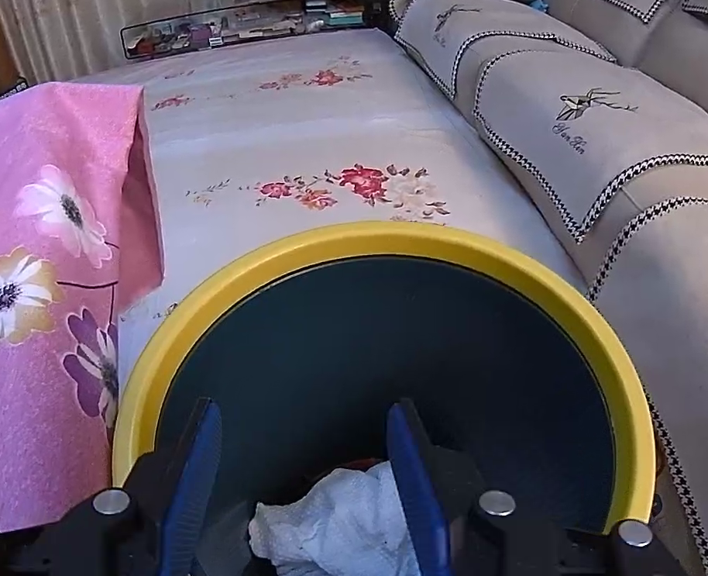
**What is the depth value of the sofa covers at pixel (586, 129)? A rough figure will do.**
The sofa covers at pixel (586, 129) sits about 78 cm away.

**Distance, the sofa covers at pixel (586, 129) to the surface at (36, 0)? A rough figure will do.**
About 268 cm, straight-line.

**From the camera, how far is the surface at (173, 38)? A rough figure will do.**
About 198 cm from the camera.

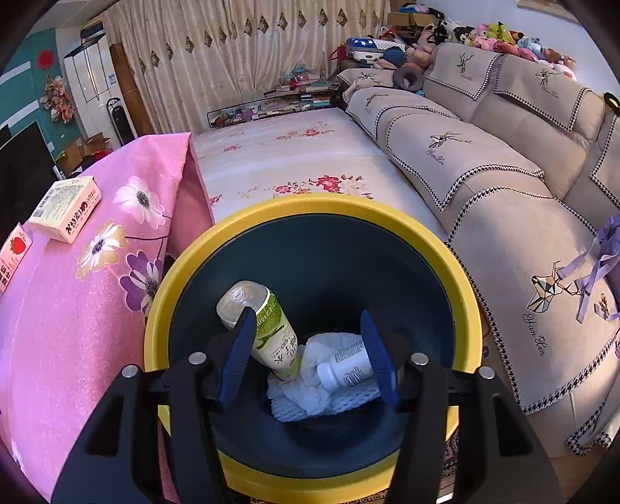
**What is the depth value of the beige sofa at pixel (504, 194)? A rough figure will do.**
The beige sofa at pixel (504, 194) sits about 50 cm away.

**Distance, the white crumpled wad at pixel (310, 388) to the yellow-rimmed dark bin at pixel (310, 203)? A rough figure will do.**
About 19 cm, straight-line.

**From the camera, how far is the yellow-rimmed dark bin at pixel (310, 203)? A rough figure will do.**
About 21 cm from the camera.

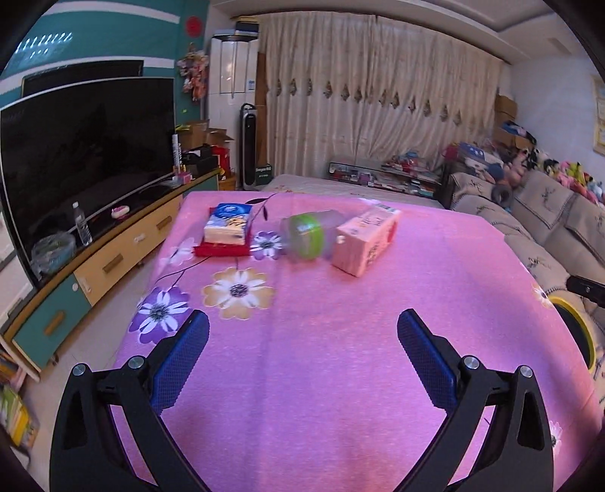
**What is the depth value of the surface at (445, 176)? A rough figure will do.**
The surface at (445, 176) sits about 207 cm away.

**Distance, the blue tissue pack at pixel (226, 228) to the surface at (455, 357)? A rough figure will do.**
About 26 cm, straight-line.

**From the camera, how far is the pink flowered tablecloth at pixel (322, 359)? A rough figure will do.**
About 16 cm from the camera.

